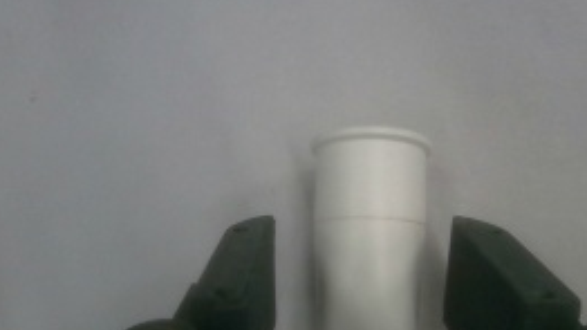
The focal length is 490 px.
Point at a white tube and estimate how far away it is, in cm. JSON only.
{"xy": [373, 158], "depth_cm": 9.9}
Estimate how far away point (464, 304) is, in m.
0.09
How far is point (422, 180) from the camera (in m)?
0.10
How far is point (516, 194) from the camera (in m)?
0.12
